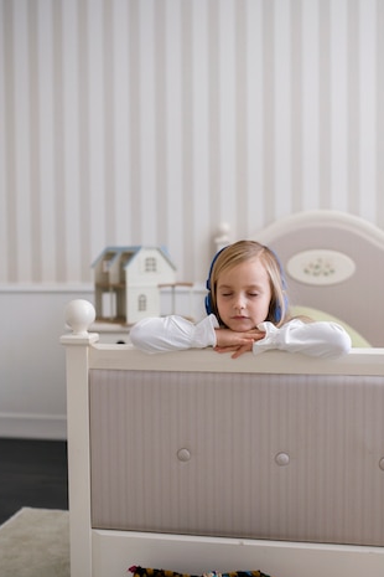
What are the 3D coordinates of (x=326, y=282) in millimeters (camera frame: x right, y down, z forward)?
(572, -26, 3131)

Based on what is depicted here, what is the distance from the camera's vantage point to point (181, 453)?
1.53 m

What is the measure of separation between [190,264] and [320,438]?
208cm

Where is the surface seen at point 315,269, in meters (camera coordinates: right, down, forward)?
(0.53, -0.08, 3.15)

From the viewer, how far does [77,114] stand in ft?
11.8

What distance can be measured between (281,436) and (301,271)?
5.72 feet

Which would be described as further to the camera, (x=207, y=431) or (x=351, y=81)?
(x=351, y=81)

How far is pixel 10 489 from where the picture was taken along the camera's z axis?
2824mm

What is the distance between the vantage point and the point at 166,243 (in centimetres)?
350

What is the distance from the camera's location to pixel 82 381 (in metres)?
1.59

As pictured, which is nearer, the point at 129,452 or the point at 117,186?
the point at 129,452

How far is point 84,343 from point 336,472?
0.59 metres

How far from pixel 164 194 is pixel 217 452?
7.02 ft

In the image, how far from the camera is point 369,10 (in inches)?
128

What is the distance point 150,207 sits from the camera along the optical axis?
351 cm

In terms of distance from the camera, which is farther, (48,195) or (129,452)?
(48,195)

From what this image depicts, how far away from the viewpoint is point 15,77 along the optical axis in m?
3.67

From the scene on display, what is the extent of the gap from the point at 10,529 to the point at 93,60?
2209 mm

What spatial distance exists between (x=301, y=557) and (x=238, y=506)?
160mm

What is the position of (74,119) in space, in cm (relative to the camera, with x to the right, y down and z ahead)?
(-57, -82, 359)

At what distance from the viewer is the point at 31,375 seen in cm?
368
